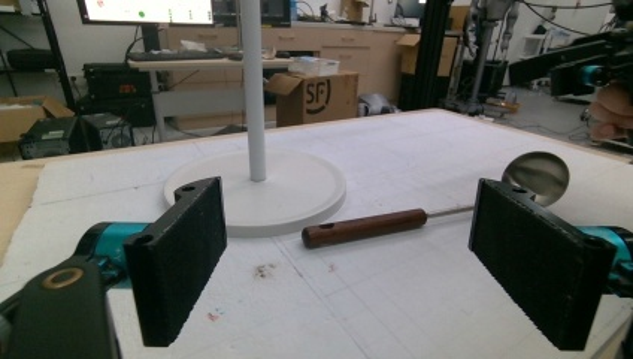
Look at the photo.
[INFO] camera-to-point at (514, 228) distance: 0.083m
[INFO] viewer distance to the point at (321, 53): 2.945m
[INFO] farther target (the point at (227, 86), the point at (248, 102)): the point at (227, 86)
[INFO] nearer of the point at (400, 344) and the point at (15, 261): the point at (400, 344)
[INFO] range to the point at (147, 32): 1.708m
